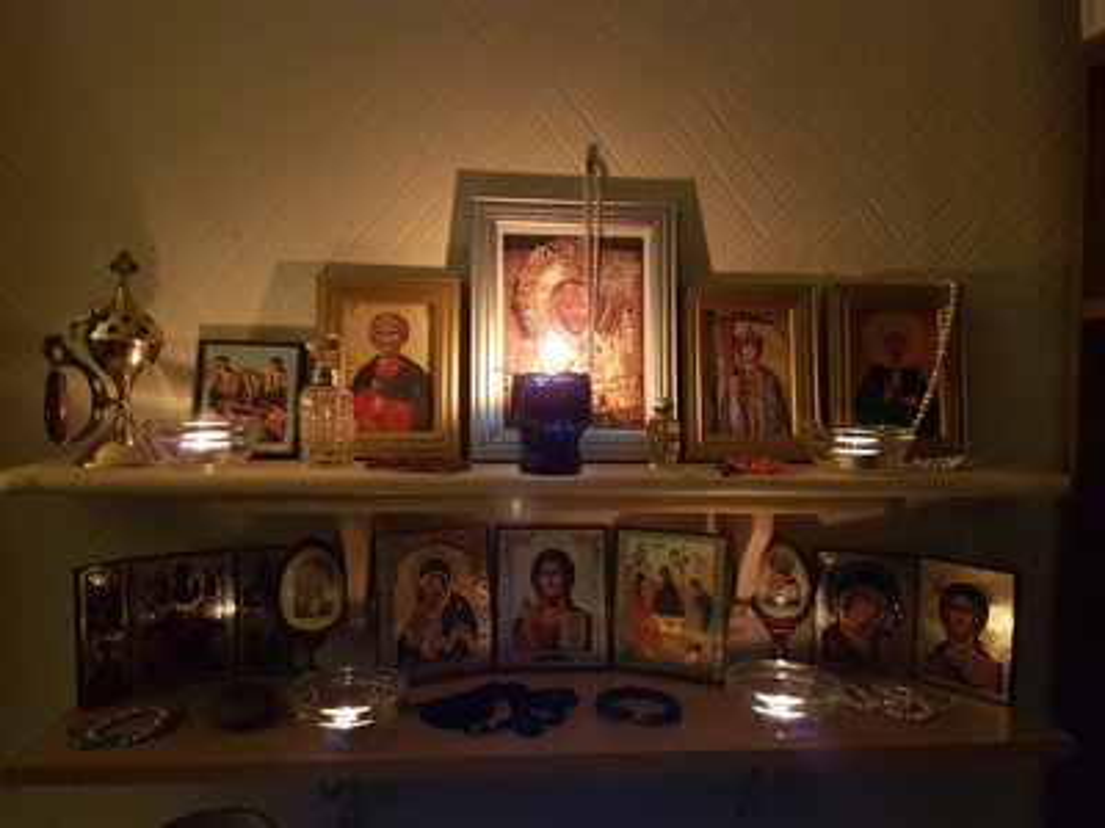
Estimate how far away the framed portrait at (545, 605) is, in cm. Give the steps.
Edges: (551, 526), (551, 666)
Actual size ~ 13.7 cm
Size in the image = 666 - 526 = 140 px
Focal length ~ 830 px
Depth = focal length * actual size / size in the image = 830 * 13.7 / 140 = 81.2 cm
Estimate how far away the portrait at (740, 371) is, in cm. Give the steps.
Edges: (748, 284), (748, 457)
Actual size ~ 16.3 cm
Size in the image = 457 - 284 = 173 px
Depth = focal length * actual size / size in the image = 830 * 16.3 / 173 = 78.2 cm
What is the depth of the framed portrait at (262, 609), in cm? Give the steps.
Edges: (262, 547), (263, 673)
Actual size ~ 11.7 cm
Size in the image = sqrt((263 - 262)**2 + (673 - 547)**2) = 126 px
Depth = focal length * actual size / size in the image = 830 * 11.7 / 126 = 77.1 cm
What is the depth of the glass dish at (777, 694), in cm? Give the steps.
Edges: (726, 692), (843, 692)
Actual size ~ 9.4 cm
Size in the image = 843 - 726 = 117 px
Depth = focal length * actual size / size in the image = 830 * 9.4 / 117 = 66.7 cm
